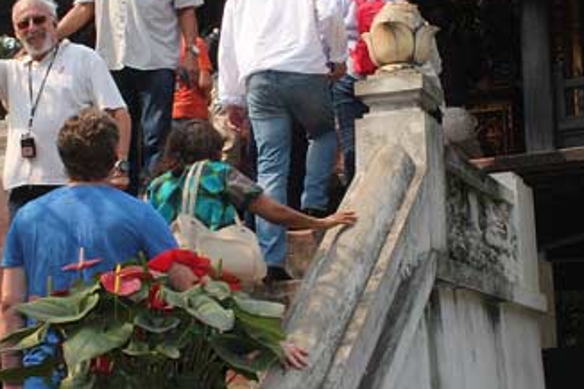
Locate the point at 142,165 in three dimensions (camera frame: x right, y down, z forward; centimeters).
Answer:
(-73, -14, 643)

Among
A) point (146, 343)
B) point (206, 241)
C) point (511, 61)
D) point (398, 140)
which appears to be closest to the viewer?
point (146, 343)

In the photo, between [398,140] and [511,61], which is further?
[511,61]

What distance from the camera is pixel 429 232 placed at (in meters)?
5.54

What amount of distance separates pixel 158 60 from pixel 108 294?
10.3ft

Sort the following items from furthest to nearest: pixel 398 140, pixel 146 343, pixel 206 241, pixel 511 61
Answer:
pixel 511 61
pixel 398 140
pixel 206 241
pixel 146 343

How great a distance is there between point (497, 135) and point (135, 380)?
22.2 feet

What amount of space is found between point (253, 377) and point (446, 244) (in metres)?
2.58

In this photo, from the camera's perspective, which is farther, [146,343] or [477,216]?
[477,216]

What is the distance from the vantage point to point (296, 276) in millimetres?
5480

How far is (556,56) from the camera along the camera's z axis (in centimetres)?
919

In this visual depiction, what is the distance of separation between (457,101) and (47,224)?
6.34m

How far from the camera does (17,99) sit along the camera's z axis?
536cm

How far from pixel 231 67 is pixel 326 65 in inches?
21.1

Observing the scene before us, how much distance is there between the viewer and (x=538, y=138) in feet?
27.0

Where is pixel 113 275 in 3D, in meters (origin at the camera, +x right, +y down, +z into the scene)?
(-0.43, 0.19, 3.17)

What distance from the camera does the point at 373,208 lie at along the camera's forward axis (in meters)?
5.10

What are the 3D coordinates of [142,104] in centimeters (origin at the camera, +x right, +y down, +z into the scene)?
(-73, -44, 636)

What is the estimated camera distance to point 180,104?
278 inches

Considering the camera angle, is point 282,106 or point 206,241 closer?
point 206,241

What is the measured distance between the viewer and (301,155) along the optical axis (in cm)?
642

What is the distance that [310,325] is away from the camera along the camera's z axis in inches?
175

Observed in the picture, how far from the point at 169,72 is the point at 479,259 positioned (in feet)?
5.67
